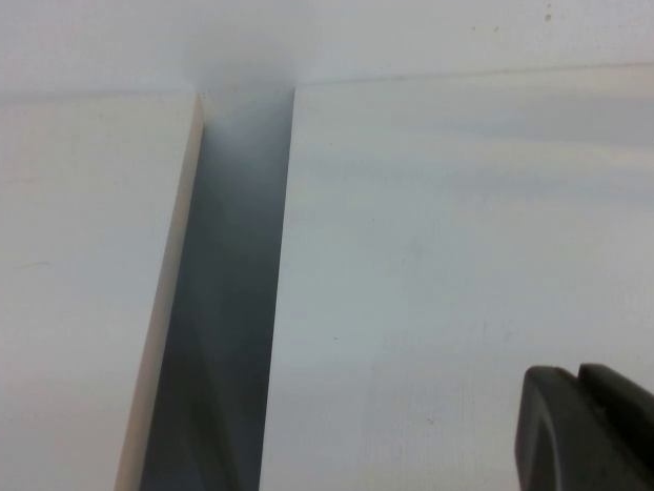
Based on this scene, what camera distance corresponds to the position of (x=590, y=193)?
0.44 metres

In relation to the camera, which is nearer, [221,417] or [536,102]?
[536,102]

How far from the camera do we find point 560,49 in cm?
59.3

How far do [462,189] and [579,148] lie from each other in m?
0.10

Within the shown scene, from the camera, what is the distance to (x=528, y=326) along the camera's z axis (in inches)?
13.38

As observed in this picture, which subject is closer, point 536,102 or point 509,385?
point 509,385

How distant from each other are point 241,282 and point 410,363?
48.7cm

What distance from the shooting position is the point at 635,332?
33.0cm

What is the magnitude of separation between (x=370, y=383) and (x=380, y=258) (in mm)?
102

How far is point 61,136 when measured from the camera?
58.7 centimetres

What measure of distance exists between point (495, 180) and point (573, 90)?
166 millimetres

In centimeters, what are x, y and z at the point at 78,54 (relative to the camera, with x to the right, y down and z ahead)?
(-24.2, -18.6, 62.3)

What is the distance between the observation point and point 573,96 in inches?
21.93

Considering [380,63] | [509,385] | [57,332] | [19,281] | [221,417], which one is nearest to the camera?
[509,385]

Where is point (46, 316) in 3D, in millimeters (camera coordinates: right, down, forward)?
(-172, 44, 390)

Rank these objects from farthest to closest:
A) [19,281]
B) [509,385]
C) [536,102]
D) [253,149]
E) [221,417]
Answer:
[221,417]
[253,149]
[536,102]
[19,281]
[509,385]

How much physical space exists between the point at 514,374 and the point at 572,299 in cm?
6.8

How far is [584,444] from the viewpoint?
0.08m

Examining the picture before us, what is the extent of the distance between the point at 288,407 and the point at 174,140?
33.2cm

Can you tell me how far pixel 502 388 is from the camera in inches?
12.14

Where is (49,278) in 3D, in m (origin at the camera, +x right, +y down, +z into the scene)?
(-0.183, 0.022, 0.421)

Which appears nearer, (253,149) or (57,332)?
(57,332)

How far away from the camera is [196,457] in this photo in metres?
0.89
